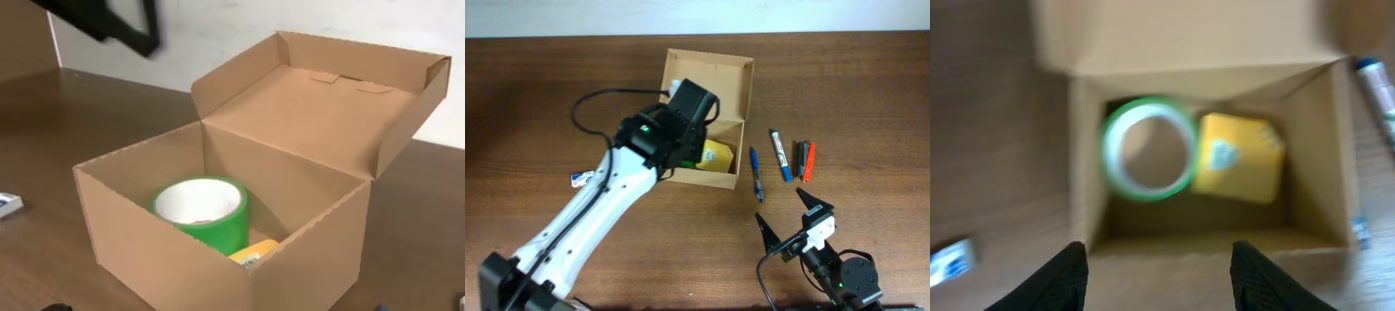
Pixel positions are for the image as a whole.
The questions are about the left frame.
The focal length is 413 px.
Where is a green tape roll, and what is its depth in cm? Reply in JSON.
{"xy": [218, 229], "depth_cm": 34.7}
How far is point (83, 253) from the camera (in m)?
0.388
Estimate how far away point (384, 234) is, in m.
0.417
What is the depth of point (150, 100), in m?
0.778
